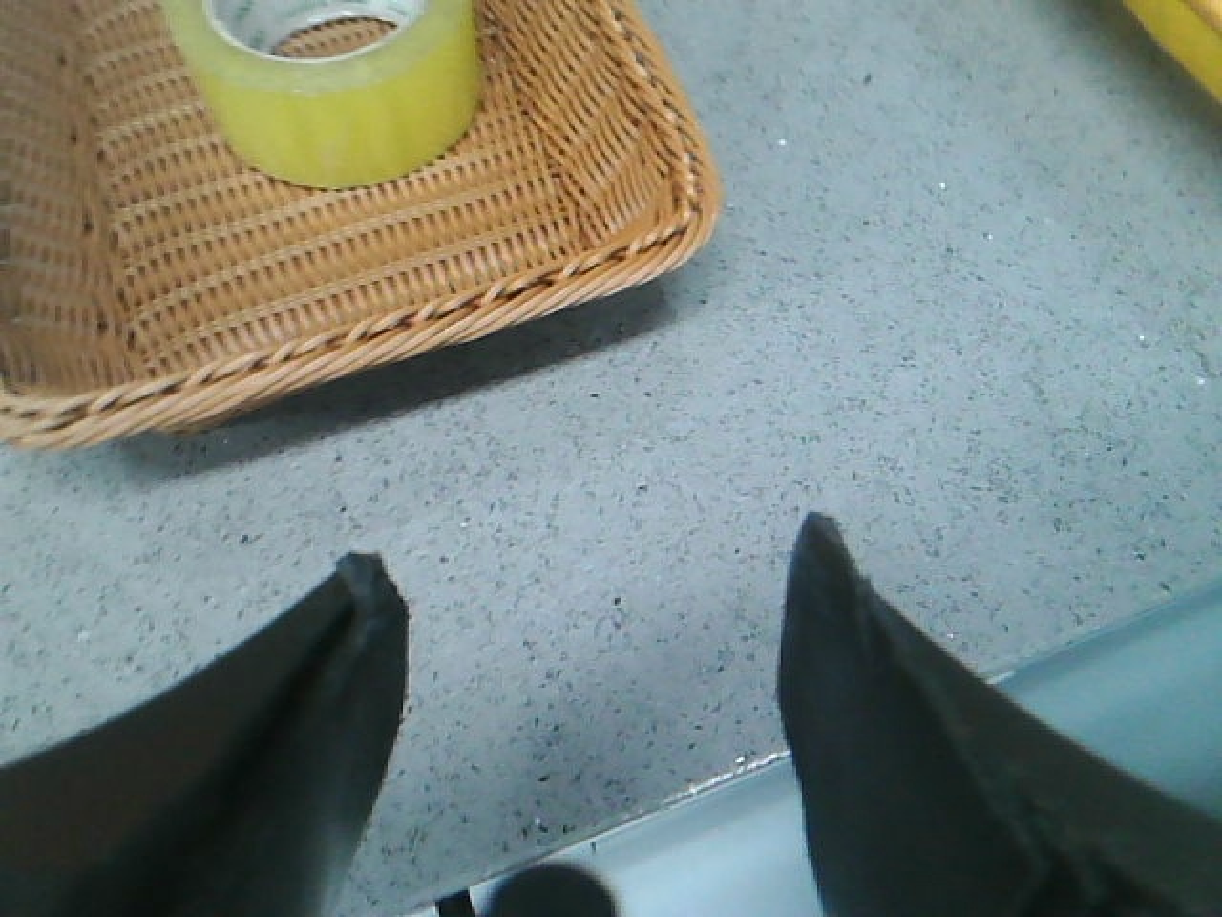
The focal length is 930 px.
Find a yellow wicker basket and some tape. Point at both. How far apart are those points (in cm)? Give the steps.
Yellow wicker basket: pixel (180, 287), depth ~ 35.1 cm
Tape: pixel (354, 119), depth ~ 33.8 cm
Gap in the image plane ~ 9.0 cm
Depth gap = 35.1 - 33.8 = 1.3 cm
Total distance = sqrt(gap in the image plane**2 + depth gap**2) = sqrt(9.0**2 + 1.3**2) = 9.1 cm
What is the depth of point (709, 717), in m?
0.296
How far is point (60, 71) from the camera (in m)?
0.385
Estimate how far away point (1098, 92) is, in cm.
41.1
